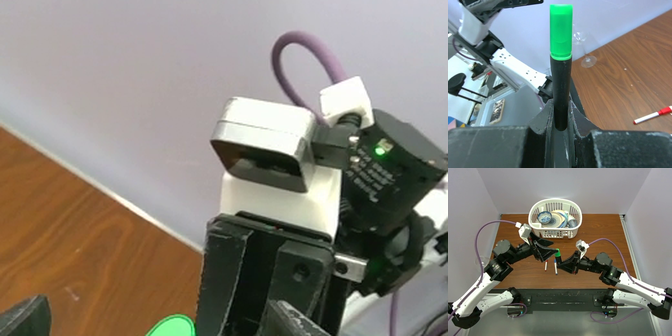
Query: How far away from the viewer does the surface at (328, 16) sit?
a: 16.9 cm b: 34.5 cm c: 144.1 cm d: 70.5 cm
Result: d
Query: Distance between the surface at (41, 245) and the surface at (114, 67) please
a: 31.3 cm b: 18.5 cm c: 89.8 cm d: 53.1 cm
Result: a
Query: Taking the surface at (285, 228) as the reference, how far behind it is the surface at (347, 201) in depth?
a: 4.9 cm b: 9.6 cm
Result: a
